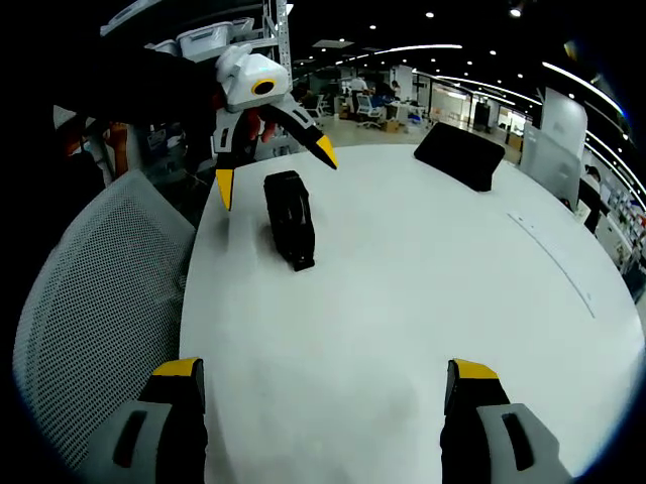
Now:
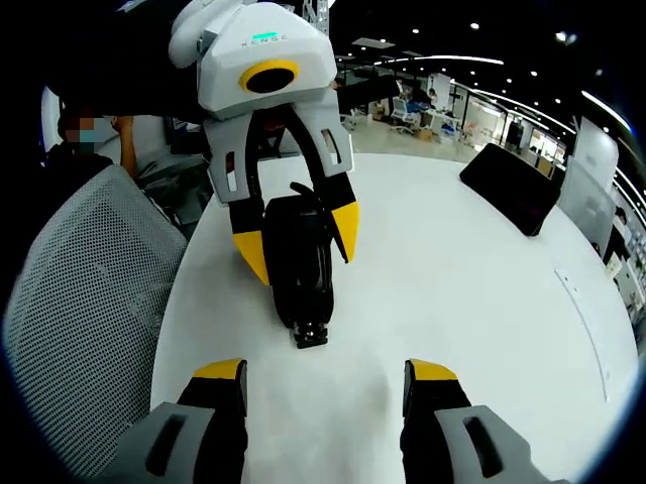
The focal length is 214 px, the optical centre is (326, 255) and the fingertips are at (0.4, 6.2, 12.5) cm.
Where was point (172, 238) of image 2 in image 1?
[184, 229]
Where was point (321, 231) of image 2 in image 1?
[301, 188]
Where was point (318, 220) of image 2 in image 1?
[298, 180]
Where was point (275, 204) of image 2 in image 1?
[269, 178]
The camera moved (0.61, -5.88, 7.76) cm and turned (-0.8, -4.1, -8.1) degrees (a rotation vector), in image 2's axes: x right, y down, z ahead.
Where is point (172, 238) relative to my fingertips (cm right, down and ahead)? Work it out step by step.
In image 1: (184, 229)
Lens distortion: too large to triangulate
Estimated depth: about 24.1 cm
Right of the camera: about -21.4 cm
Down from the camera: about -2.4 cm
From the fingertips = (right, down, depth) - fingertips = (-21.4, -2.4, 24.1) - (0.4, 6.2, 12.5) = (-21.8, -8.6, 11.6) cm
Would closing now pinch that exact spot? no
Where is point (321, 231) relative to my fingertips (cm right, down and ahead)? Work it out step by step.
In image 1: (301, 188)
Lens distortion: too large to triangulate
Estimated depth: about 13.3 cm
Right of the camera = (x - centre x) * depth / focal length = (321 - 326) * 13.3 / 214 = -0.3 cm
Down from the camera = (y - centre y) * depth / focal length = (231 - 255) * 13.3 / 214 = -1.5 cm
From the fingertips = (right, down, depth) - fingertips = (-0.3, -1.5, 13.3) - (0.4, 6.2, 12.5) = (-0.7, -7.7, 0.8) cm
Would closing now pinch that exact spot? no
